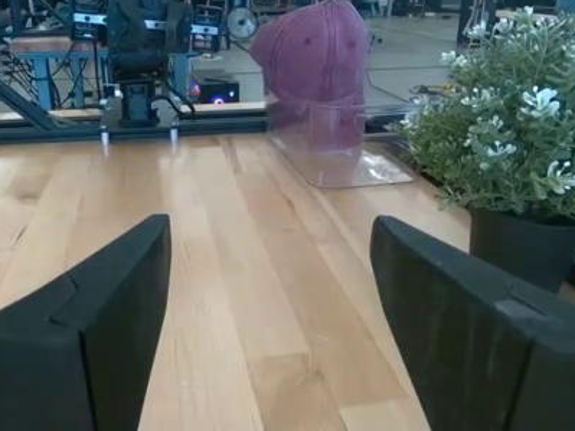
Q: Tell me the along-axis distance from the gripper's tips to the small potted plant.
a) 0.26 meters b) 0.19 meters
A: b
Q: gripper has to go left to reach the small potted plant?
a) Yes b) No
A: b
